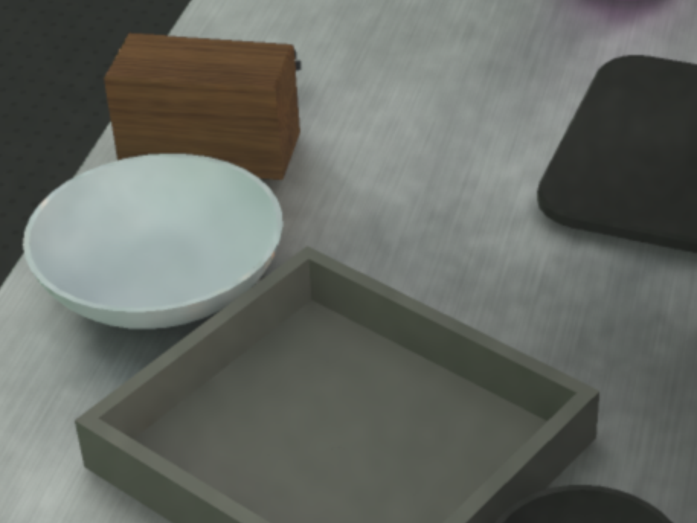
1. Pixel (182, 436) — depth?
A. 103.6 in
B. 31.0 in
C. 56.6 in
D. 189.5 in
B
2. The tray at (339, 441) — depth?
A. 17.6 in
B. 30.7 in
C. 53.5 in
B
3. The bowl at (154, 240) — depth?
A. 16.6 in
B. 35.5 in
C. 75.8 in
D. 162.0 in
B
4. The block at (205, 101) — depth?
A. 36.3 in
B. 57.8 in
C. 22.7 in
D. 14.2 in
A
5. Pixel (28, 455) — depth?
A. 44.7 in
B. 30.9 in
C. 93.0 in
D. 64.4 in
B
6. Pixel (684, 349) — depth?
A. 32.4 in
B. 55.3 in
A
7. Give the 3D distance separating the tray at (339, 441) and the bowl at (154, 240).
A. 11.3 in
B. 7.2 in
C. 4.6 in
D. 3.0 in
B
